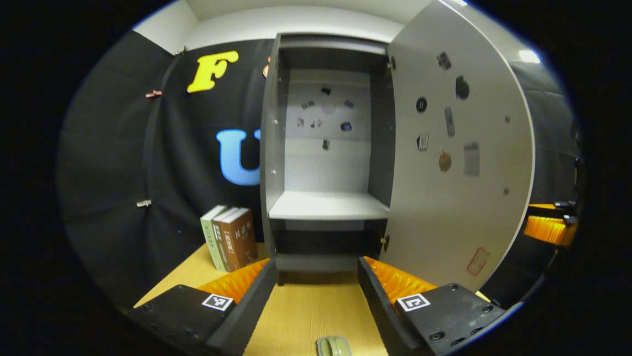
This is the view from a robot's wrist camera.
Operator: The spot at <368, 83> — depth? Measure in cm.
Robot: The depth is 66.9 centimeters.
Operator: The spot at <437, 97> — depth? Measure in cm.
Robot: The depth is 23.8 centimeters.
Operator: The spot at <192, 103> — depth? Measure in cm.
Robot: The depth is 68.9 centimeters.
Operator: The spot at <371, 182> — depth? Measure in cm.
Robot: The depth is 70.2 centimeters.
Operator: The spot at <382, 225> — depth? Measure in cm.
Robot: The depth is 51.0 centimeters.
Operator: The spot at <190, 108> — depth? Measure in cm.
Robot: The depth is 69.3 centimeters.
